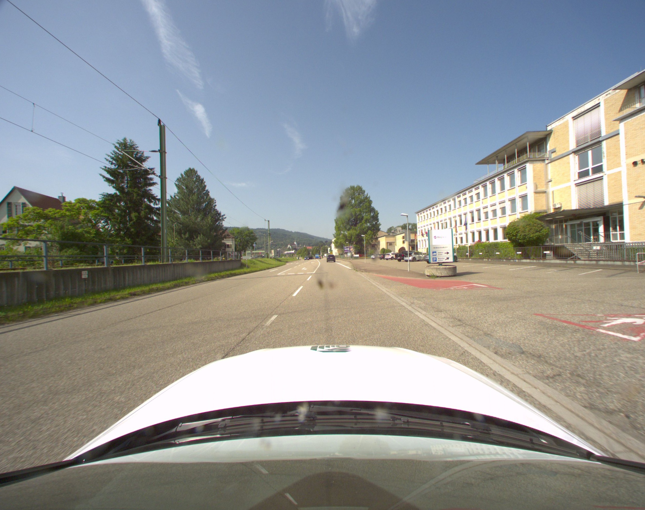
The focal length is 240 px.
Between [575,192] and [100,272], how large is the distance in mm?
39425

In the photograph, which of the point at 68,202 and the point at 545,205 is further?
the point at 68,202

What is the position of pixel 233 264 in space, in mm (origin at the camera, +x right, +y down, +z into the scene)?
(-10964, 1311, 28254)

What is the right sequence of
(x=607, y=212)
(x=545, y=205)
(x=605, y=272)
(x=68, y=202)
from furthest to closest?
(x=68, y=202) → (x=545, y=205) → (x=607, y=212) → (x=605, y=272)

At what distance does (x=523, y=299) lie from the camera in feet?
23.3

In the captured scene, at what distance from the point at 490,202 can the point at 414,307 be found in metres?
36.6

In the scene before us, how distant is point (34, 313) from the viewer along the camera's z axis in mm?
6425

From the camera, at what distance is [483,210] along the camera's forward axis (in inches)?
1448

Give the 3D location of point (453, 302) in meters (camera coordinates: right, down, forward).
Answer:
(3.77, 1.44, 7.23)

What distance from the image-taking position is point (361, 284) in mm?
12378

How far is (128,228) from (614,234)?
183ft

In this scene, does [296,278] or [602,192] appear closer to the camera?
[296,278]

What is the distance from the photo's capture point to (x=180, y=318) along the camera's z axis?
6094mm

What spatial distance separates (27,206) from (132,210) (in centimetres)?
1223

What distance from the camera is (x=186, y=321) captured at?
19.2ft

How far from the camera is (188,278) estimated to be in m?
14.9

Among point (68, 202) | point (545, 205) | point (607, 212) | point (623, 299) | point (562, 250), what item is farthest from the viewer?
point (68, 202)

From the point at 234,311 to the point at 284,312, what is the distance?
1.41 m

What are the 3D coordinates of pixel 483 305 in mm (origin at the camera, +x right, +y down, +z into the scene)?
(4367, 1418, 6737)

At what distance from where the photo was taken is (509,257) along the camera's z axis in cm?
2879

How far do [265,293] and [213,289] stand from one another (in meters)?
3.51

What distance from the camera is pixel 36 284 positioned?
761 centimetres
